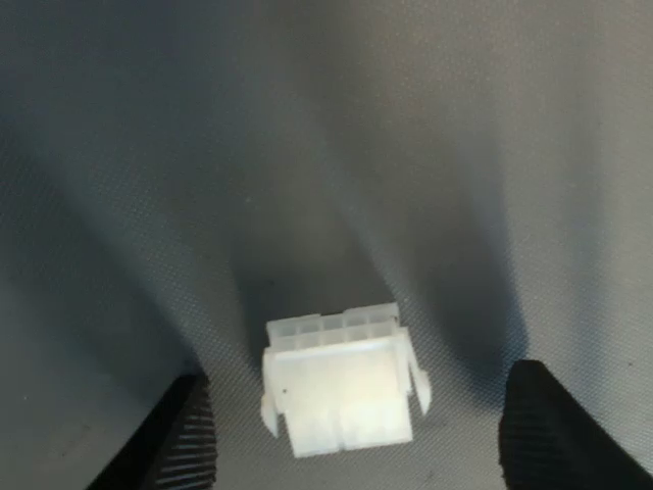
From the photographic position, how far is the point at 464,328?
0.122 meters

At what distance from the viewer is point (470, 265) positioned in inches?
4.53

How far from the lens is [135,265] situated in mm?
110

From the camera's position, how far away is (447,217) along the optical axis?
11.0 cm

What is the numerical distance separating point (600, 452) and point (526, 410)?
0.78 inches

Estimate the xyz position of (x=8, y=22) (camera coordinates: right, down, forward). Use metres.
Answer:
(-0.046, -0.032, 0.090)

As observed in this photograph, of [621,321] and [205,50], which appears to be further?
[621,321]

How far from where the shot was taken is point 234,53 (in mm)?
94

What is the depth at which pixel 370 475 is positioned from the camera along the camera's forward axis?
13.9 centimetres

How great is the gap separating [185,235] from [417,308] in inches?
1.80

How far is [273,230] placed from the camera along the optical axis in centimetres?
10.9

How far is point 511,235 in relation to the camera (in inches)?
4.43

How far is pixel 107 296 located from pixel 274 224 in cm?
3.4

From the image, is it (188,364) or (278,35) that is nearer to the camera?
(278,35)

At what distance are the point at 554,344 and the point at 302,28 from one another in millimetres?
78

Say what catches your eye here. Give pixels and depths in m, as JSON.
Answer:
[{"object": "white terminal", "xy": [339, 381], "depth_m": 0.112}]

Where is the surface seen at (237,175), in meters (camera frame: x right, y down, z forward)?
(-0.015, -0.012, 0.104)
